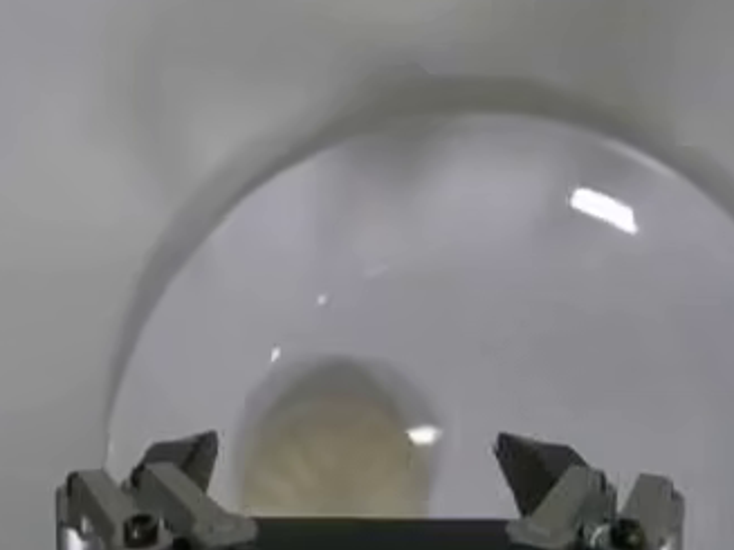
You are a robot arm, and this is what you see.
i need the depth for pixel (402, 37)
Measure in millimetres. 329 millimetres
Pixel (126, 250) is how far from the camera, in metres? 0.317 metres
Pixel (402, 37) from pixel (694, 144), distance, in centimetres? 14.2 centimetres
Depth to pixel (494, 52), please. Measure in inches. 13.1 inches
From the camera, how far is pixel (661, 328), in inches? 13.1 inches
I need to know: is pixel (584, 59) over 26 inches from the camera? No
